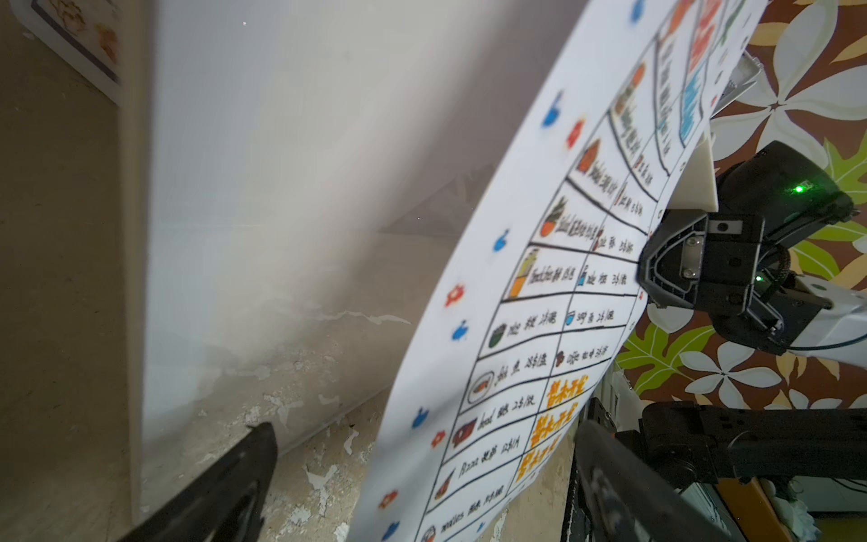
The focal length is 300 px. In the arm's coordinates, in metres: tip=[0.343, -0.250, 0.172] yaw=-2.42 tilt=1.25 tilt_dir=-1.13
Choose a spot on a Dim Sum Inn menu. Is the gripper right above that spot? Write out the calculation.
Dim Sum Inn menu: pixel (537, 306)
Going straight down, the gripper lands at: (432, 439)
Gap right in the image: about 0.016 m
Gap up in the image: about 0.035 m
Image right, in the arm's axes = (cos(yaw), sin(yaw)) = (cos(-2.42), sin(-2.42)) = (-0.751, -0.661)
Image up, in the arm's axes = (-sin(yaw), cos(yaw)) = (0.661, -0.751)
Move = gap right * image right + gap up * image up = 0.016 * (-0.751, -0.661) + 0.035 * (0.661, -0.751) = (0.011, -0.037) m
Target = tip + move = (0.343, -0.250) + (0.011, -0.037) = (0.354, -0.287) m
Length of the move = sqrt(0.011^2 + (-0.037)^2) = 0.039 m
Lined up (within 0.02 m)? 0.039 >= 0.02, so no
